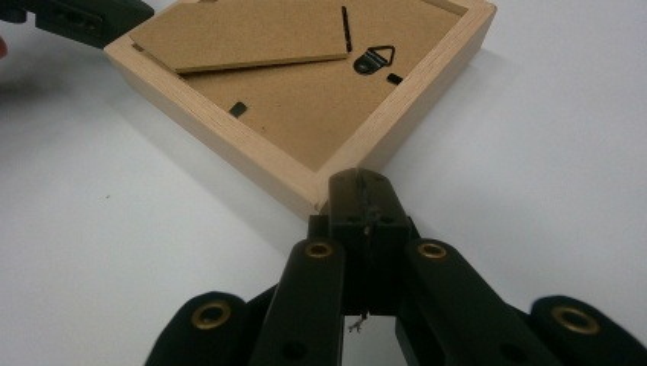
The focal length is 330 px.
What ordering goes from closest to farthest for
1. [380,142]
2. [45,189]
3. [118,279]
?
1. [380,142]
2. [118,279]
3. [45,189]

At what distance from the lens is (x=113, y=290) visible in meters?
0.121

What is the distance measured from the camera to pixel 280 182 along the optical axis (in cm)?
9.7

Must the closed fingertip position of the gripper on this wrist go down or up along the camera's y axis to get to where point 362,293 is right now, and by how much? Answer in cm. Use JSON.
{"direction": "down", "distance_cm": 1.9}

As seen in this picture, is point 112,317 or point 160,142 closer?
point 112,317

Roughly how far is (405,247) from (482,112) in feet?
0.356

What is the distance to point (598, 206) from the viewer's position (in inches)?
5.01

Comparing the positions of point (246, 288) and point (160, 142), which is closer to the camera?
point (246, 288)

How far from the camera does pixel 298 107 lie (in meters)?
0.125

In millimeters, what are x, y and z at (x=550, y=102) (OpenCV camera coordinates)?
(105, -37, 153)

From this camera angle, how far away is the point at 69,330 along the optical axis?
0.115 m

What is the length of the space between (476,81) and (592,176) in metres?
0.064

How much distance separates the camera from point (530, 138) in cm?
14.4

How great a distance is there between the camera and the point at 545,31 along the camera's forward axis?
17.7 cm

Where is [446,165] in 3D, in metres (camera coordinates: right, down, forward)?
(0.052, -0.007, 0.139)

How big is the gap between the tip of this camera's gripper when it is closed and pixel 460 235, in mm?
46

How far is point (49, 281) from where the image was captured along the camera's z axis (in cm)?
12.4

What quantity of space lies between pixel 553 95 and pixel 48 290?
0.228 metres

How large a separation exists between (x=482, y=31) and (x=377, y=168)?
77 mm

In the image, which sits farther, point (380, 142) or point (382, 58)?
point (382, 58)

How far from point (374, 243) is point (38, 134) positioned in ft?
0.577

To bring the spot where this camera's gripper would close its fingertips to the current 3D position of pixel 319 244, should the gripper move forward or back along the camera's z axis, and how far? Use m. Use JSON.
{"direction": "back", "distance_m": 0.041}

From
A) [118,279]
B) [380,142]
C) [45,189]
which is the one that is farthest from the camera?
[45,189]

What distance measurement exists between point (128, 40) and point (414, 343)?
0.523 ft

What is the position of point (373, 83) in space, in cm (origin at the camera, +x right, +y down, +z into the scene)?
(2.0, -4.0, 13.2)

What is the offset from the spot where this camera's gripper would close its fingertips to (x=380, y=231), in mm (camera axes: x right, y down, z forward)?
(4, 4, -41)

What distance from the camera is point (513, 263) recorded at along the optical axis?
0.118m
